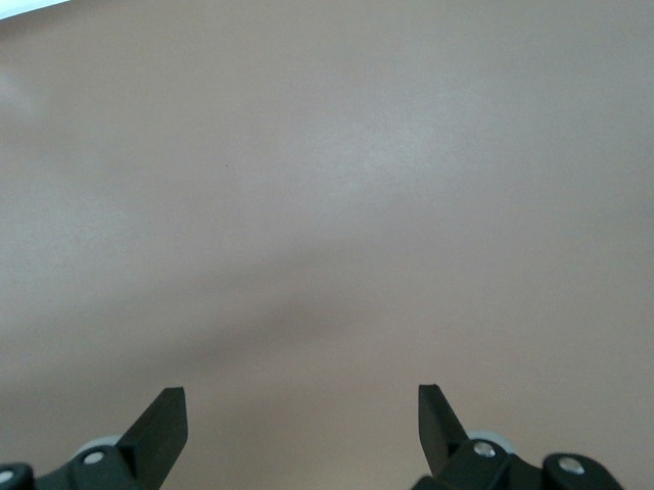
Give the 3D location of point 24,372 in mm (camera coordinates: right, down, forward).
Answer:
(-507, 209, 650)

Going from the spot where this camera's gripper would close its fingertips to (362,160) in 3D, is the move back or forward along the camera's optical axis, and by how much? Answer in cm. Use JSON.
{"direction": "forward", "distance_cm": 44.0}

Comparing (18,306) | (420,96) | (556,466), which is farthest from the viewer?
(18,306)

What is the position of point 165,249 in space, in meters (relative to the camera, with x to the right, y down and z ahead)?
(-0.260, 0.005, 0.623)

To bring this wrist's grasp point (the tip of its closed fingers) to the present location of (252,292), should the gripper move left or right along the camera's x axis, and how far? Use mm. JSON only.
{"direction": "left", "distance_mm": 111}

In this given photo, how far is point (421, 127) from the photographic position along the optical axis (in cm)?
59.5

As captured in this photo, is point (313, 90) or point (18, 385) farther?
point (18, 385)

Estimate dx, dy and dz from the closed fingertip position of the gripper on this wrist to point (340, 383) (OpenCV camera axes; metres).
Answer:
(0.029, 0.166, 0.486)

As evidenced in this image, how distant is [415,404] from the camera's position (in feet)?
2.14

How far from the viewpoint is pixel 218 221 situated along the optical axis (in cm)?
61.7

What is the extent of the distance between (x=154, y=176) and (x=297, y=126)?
234 millimetres

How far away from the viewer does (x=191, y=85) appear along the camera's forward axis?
590 millimetres

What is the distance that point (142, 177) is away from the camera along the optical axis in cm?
60.8

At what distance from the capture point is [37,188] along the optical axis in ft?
2.00

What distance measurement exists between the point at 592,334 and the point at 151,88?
31.16 inches

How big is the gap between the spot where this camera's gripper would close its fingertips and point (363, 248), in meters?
0.47

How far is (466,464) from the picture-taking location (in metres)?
0.10

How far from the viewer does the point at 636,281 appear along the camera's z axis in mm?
620

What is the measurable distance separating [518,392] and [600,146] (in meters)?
0.41

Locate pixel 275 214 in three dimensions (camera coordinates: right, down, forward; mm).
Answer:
(-84, -49, 615)

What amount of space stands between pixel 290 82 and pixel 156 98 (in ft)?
0.67

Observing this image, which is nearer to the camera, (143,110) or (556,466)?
(556,466)

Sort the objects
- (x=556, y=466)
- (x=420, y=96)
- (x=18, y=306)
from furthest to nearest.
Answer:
(x=18, y=306) → (x=420, y=96) → (x=556, y=466)

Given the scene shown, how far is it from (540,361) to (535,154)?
1.092 ft

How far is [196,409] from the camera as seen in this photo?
65.5 centimetres

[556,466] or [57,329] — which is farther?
[57,329]

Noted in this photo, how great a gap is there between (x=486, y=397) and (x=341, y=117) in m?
0.51
